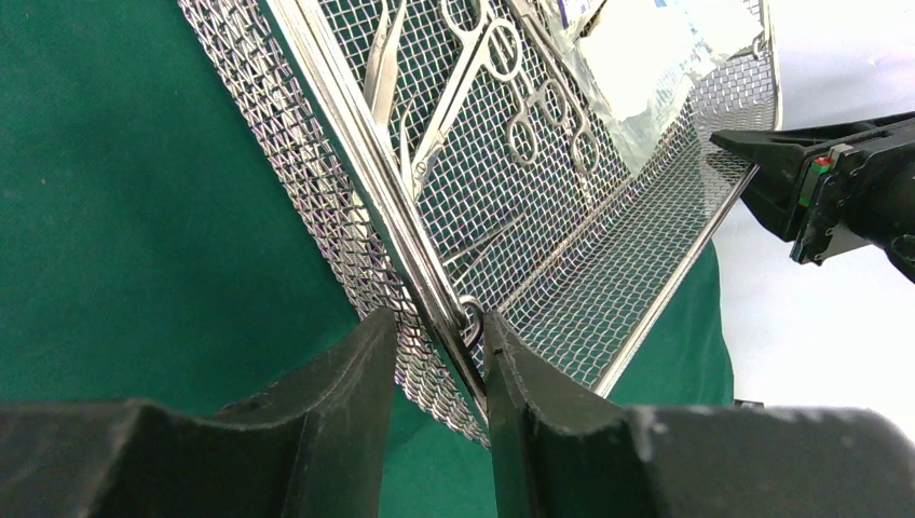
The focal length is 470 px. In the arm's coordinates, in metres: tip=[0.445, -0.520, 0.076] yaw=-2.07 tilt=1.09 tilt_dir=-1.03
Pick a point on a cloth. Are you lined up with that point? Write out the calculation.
Cloth: at (173, 299)
Spot straight below the gripper: (356, 306)
Error right in the picture ~ -0.064 m
Error up in the picture ~ 0.006 m
Picture right, in the arm's axes = (cos(yaw), sin(yaw)) = (cos(-2.07), sin(-2.07)) = (-0.479, -0.878)
Picture up, in the arm's axes = (-sin(yaw), cos(yaw)) = (0.878, -0.479)
Move = error right * picture right + error up * picture up = -0.064 * (-0.479, -0.878) + 0.006 * (0.878, -0.479) = (0.036, 0.053) m
Goal = tip + move = (0.445, -0.520) + (0.036, 0.053) = (0.481, -0.467) m
Length of the move = sqrt(0.036**2 + 0.053**2) = 0.064 m
Lined up (within 0.02 m)? 0.064 >= 0.02, so no
